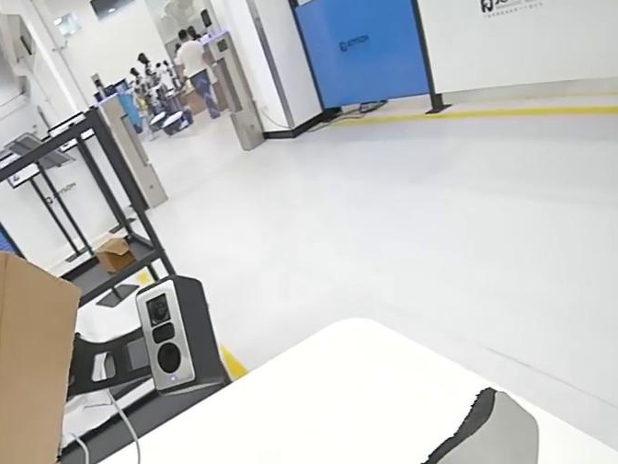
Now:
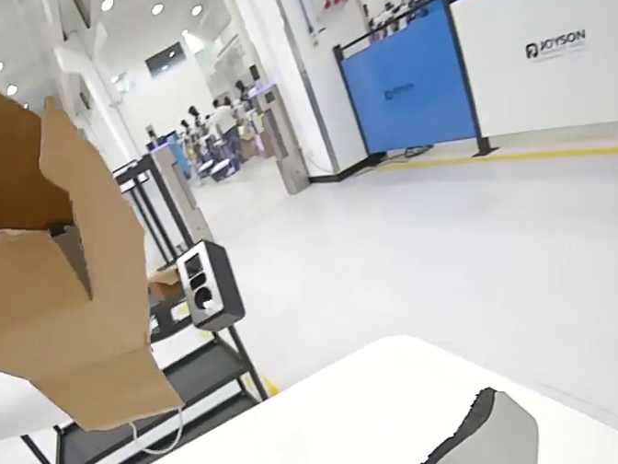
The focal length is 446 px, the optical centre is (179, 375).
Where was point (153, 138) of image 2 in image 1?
[100, 88]
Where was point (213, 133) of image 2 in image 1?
[165, 83]
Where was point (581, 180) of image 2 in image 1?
[534, 141]
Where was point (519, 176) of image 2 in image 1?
[473, 135]
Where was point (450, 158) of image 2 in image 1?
[404, 115]
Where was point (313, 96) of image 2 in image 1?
[266, 45]
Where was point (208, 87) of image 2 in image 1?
[158, 32]
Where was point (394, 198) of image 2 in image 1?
[351, 157]
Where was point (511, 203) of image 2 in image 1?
[466, 164]
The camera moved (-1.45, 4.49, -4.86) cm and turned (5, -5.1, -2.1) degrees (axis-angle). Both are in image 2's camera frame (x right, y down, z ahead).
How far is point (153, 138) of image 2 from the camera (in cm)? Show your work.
Same point in image 1: (100, 88)
Lens distortion: too large to triangulate
Depth by eye ≈ 542.5 cm
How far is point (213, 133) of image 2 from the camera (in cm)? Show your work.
Same point in image 1: (165, 83)
Lens distortion: too large to triangulate
Depth by eye ≈ 556.0 cm
